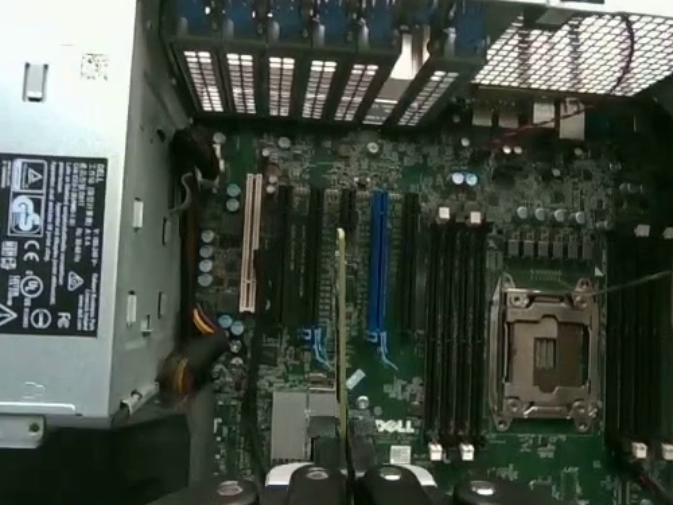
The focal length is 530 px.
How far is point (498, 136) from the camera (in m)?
0.354
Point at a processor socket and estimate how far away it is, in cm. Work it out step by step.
Position in the image: (544, 331)
Endpoints: (545, 291), (545, 418)
Size in the image = 418 - 291 = 127 px
Actual size ≈ 8.3 cm
Distance = focal length · actual size / size in the image = 530 · 8.3 / 127 = 34.6 cm
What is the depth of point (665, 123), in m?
0.357
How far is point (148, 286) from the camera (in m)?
0.246
